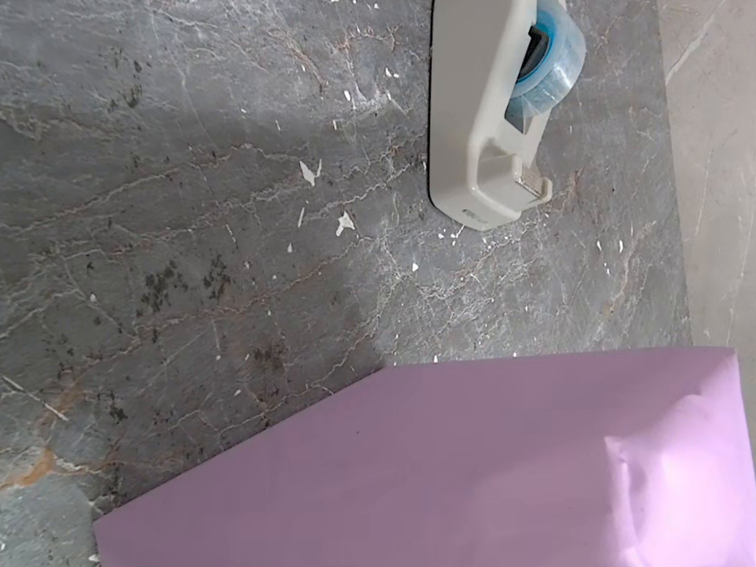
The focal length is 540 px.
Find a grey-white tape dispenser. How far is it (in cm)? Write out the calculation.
Position in the image: (493, 98)
Edges: (429, 86), (570, 90)
Span in the image = sqrt((570 - 429)**2 + (90 - 86)**2) = 141 px
Actual span ~ 6.8 cm
Distance = focal length * actual span / span in the image = 540 * 6.8 / 141 = 26.0 cm
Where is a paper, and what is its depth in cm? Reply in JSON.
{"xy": [418, 506], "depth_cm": 10.1}
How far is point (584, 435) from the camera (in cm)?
11.0
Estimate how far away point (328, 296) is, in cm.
21.8
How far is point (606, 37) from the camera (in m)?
0.459
